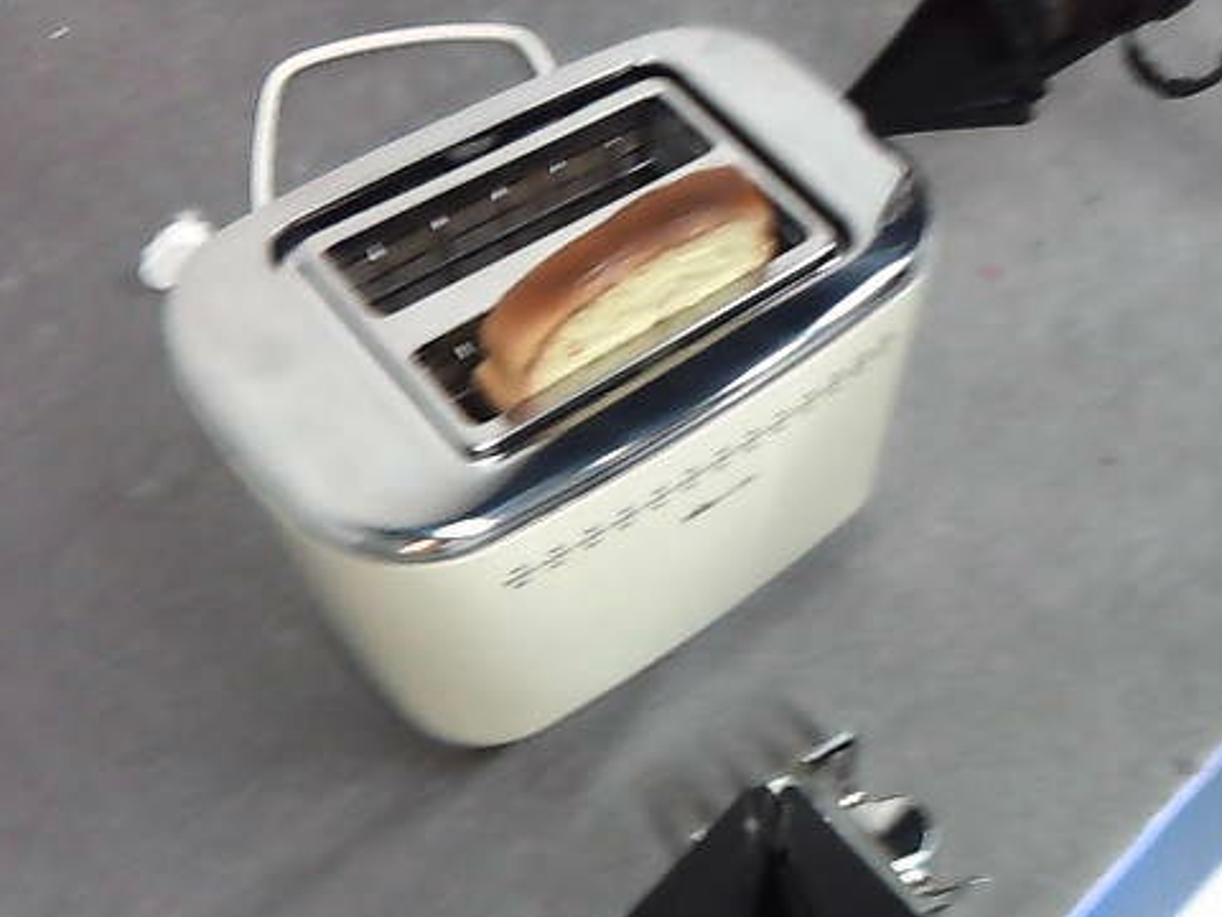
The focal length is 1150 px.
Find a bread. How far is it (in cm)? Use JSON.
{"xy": [696, 233], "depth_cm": 35.4}
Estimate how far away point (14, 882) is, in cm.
45.3
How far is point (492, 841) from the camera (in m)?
0.475
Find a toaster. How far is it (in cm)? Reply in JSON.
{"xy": [510, 561], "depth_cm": 35.7}
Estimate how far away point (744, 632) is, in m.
0.526
